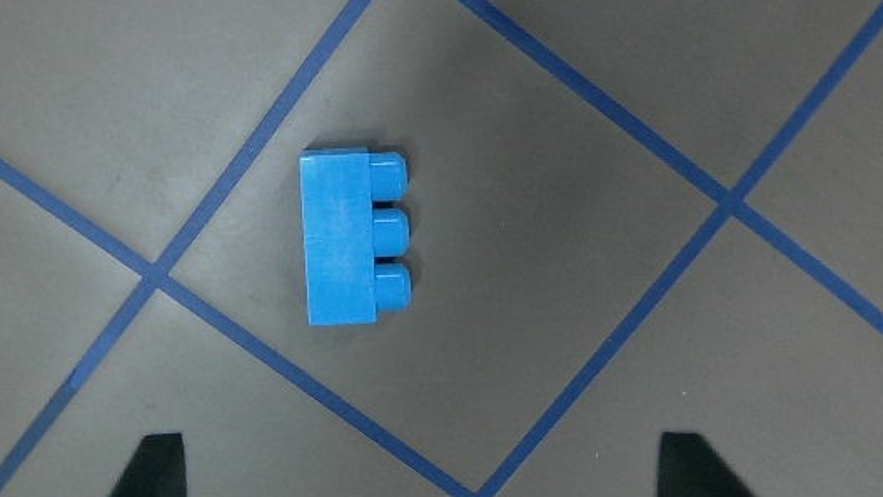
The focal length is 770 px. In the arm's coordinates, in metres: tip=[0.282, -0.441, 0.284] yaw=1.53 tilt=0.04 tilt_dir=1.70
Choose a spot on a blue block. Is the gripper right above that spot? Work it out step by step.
Blue block: at (349, 232)
Spot straight below the gripper: (376, 223)
Gap right in the picture ≈ -0.015 m
Gap up in the picture ≈ -0.005 m
Picture right, in the arm's axes = (cos(yaw), sin(yaw)) = (cos(1.53), sin(1.53)) = (0.041, 0.999)
Picture up, in the arm's axes = (-sin(yaw), cos(yaw)) = (-0.999, 0.041)
Move = gap right × picture right + gap up × picture up = -0.015 × (0.041, 0.999) + (-0.005) × (-0.999, 0.041) = (0.004, -0.015) m
New position = tip + move = (0.282, -0.441) + (0.004, -0.015) = (0.286, -0.456) m
Distance to move = √(0.004² + (-0.015)²) = 0.016 m
Lined up (within 0.02 m)? 0.016 < 0.02, so yes
